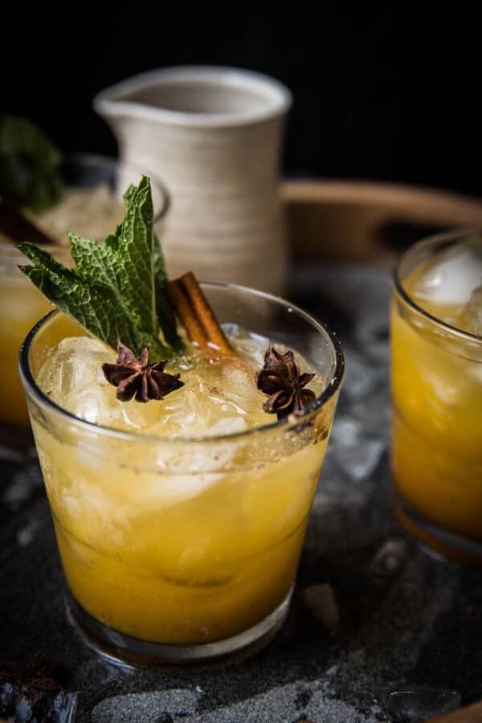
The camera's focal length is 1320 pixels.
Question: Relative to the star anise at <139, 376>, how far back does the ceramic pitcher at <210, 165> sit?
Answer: Roughly 16.2 cm.

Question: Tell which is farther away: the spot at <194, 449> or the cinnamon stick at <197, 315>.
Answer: The cinnamon stick at <197, 315>.

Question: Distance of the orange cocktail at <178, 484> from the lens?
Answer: Roughly 34.9 cm.

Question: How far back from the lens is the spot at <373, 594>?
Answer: Roughly 42.6 cm.

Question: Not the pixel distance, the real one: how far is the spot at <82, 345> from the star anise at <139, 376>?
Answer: Roughly 3.2 cm.

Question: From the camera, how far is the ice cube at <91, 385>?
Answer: Roughly 37.0 cm.

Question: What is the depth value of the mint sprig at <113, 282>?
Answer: Roughly 39.0 cm.

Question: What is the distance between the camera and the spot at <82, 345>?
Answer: Roughly 38.9 cm.

